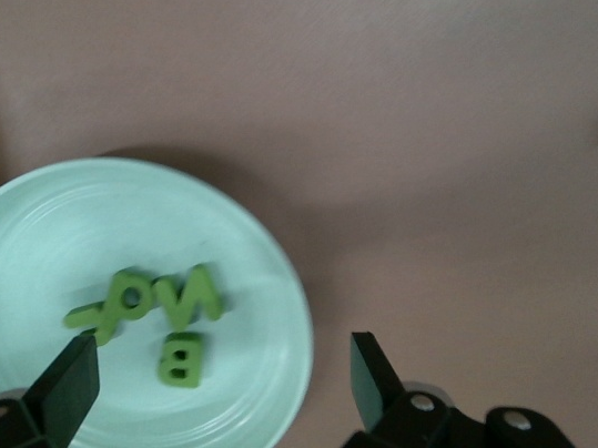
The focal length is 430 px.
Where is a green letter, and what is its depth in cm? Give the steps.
Pixel: (180, 364)
Edge pixels: (178, 385), (182, 332)
Span in pixels = sqrt((182 - 178)^2 + (385 - 332)^2) = 53 px
True span ≈ 3.1 cm
Distance from the camera = focal length * true span / span in pixels = 430 * 3.1 / 53 = 25.2 cm
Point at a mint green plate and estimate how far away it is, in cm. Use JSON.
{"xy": [37, 253], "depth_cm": 23.2}
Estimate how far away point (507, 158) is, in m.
0.219
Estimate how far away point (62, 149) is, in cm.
22.7
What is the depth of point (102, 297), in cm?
23.8
